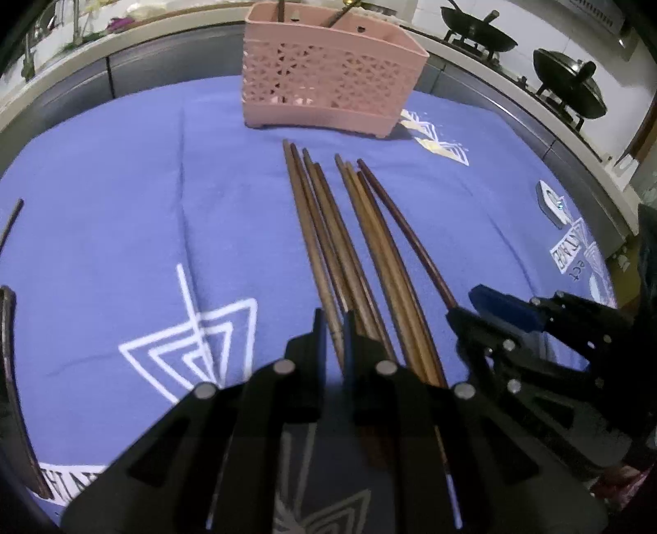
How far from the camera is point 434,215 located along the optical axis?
199 millimetres

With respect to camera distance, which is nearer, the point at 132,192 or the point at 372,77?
the point at 132,192

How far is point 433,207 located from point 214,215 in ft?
0.566

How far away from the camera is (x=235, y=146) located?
185mm

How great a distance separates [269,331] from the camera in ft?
0.403

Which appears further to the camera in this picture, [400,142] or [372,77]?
[400,142]

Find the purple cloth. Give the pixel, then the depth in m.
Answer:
(122, 197), 0.136 m

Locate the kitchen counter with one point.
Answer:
[164, 24]

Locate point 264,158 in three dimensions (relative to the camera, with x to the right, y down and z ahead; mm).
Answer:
(-54, -80, 184)

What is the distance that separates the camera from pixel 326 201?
17.2cm

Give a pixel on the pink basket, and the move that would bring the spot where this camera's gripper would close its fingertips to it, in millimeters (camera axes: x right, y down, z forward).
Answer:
(328, 78), offset (-3, -190, 45)

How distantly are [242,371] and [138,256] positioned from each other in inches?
3.65

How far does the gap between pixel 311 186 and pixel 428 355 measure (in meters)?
0.139

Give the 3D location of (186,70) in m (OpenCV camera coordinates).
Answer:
(-0.351, -0.456, 0.400)

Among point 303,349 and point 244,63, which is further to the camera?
point 244,63

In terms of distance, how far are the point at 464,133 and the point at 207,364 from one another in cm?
43.7

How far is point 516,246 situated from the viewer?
211 mm

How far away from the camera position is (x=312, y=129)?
0.220 m

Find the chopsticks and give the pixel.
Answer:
(349, 246)

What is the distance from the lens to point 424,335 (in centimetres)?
14.0

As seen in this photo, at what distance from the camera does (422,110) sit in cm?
34.0
